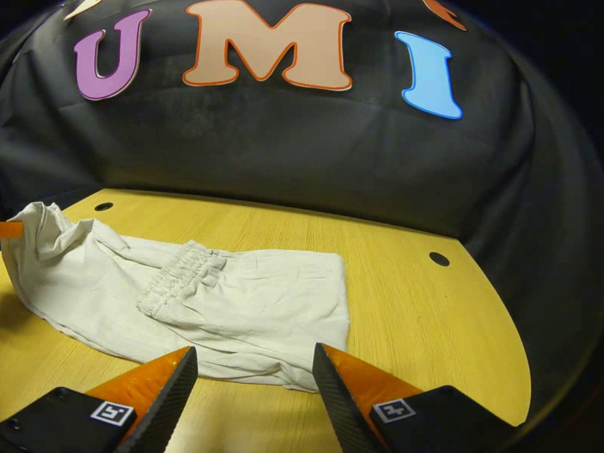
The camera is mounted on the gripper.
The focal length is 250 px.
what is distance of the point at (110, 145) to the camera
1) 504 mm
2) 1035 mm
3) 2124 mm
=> 1
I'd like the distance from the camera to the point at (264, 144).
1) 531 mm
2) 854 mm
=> 1
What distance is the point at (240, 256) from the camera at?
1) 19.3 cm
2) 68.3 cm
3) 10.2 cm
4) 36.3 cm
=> 4
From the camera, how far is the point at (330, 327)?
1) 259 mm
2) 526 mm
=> 1
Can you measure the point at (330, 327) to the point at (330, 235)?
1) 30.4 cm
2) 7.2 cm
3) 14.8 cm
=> 1
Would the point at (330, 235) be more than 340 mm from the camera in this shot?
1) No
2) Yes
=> 2
